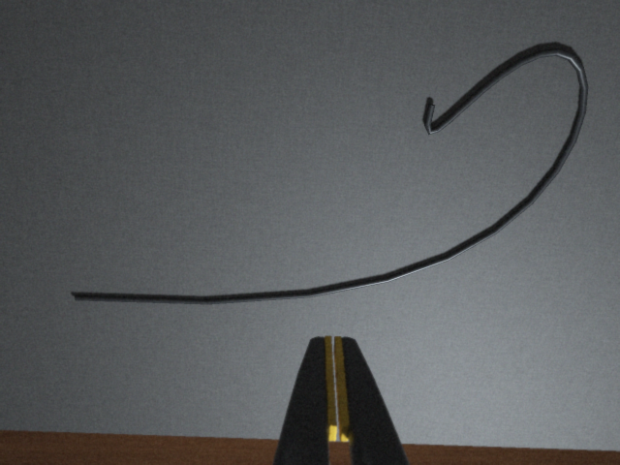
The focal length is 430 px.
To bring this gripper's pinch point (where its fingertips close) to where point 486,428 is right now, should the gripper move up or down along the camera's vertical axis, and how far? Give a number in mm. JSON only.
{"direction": "down", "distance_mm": 133}

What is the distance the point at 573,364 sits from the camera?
347 mm

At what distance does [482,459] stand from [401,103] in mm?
1601

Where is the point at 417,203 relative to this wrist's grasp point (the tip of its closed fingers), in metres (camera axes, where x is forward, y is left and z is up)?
(0.122, -0.061, 0.059)

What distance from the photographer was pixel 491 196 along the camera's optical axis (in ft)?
0.912

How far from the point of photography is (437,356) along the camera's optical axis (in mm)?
339

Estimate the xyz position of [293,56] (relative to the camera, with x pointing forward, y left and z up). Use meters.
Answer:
(0.237, 0.009, 0.097)

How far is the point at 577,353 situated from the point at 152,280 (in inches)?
13.08

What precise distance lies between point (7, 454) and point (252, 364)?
1.563 metres

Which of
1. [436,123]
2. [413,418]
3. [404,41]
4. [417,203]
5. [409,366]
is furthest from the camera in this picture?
[413,418]

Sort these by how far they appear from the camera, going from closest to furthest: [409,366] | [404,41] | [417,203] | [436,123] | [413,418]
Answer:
[404,41] < [436,123] < [417,203] < [409,366] < [413,418]

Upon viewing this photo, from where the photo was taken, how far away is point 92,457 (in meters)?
1.428

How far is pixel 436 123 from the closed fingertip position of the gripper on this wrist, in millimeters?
159

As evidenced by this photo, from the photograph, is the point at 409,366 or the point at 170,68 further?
the point at 409,366

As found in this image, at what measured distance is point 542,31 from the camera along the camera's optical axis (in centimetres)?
23.4

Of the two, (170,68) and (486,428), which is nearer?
(170,68)

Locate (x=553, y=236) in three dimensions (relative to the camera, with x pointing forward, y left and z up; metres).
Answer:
(0.293, -0.166, -0.003)

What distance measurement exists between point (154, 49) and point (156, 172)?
0.232 feet

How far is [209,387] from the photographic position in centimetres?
34.9

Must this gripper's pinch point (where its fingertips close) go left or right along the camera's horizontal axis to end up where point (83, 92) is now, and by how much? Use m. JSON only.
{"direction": "left", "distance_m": 0.136}

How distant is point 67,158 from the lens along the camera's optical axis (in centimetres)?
26.0

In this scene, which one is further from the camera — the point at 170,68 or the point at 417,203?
the point at 417,203

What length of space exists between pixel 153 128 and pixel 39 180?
8.2cm

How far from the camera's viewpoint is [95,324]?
317 millimetres

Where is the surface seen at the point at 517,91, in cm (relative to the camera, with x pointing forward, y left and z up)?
(24.8, -12.0, 8.2)

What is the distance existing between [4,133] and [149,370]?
0.196 m

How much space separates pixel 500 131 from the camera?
0.259m
